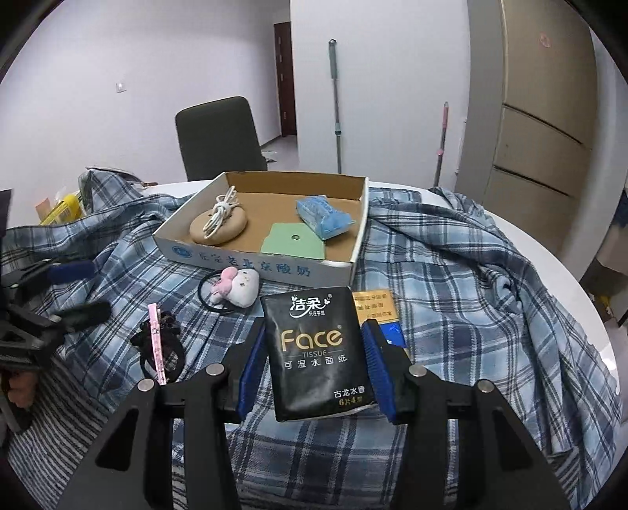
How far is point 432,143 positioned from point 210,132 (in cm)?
113.3

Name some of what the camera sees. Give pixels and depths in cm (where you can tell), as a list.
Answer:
- round white table [546, 266]
- rumpled blue plaid cotton shirt [451, 251]: 24.8 cm

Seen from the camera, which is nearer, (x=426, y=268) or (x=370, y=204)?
(x=426, y=268)

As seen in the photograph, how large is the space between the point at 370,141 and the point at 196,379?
4.564 ft

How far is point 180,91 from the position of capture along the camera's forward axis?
157.0cm

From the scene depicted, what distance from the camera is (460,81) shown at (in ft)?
2.631

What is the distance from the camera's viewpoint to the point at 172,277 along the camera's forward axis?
10.01 inches

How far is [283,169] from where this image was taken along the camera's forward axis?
265.7cm

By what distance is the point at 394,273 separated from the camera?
0.817ft

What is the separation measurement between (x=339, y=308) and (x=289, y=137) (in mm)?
4360

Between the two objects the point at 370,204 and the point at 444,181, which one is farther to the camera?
the point at 444,181

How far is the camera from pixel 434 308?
21.0 cm

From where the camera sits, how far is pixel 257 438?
121mm

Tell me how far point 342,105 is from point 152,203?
1175 mm

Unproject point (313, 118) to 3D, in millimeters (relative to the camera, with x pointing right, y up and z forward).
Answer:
(4, 817, 1200)

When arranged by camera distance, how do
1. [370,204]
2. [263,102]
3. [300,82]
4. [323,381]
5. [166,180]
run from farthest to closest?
1. [263,102]
2. [166,180]
3. [300,82]
4. [370,204]
5. [323,381]

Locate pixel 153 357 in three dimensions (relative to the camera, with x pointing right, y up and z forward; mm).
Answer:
(-138, -82, 164)

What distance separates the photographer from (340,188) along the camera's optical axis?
348 mm
